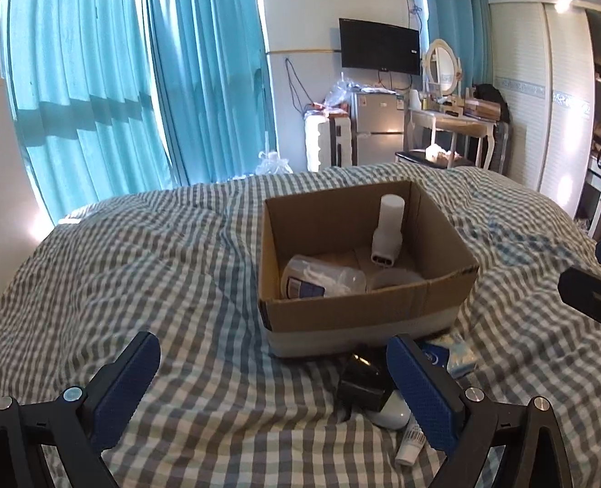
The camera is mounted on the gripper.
[request] How much deeper does point [137, 255] sit in the image than point [148, 325]?
[reply] approx. 12.7 centimeters
[request] What's the depth of point [342, 135] in this frame?
[reply] approx. 183.2 centimeters
[request] Does the camera see point [286, 115] at a greater distance than point [467, 361]? Return a boolean.
[reply] true
[request] Can you tell how far point [391, 361] is from the camera?
[reply] approx. 10.3 centimeters
